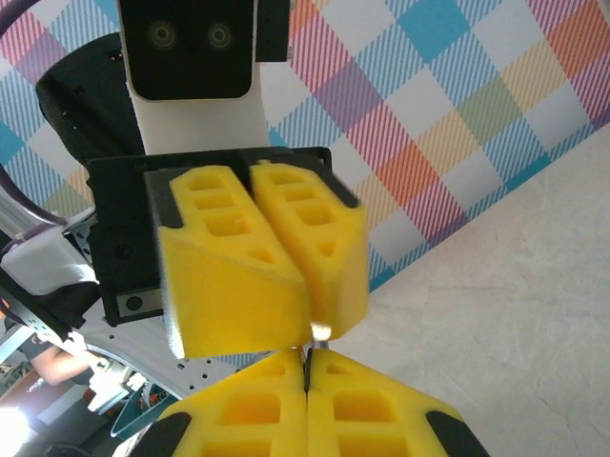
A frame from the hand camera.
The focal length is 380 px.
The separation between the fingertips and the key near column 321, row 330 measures 19 millimetres.
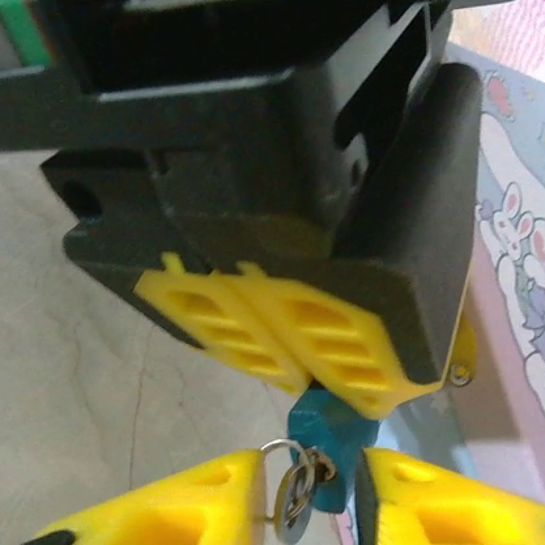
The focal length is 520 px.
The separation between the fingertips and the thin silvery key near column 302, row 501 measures 5 millimetres.
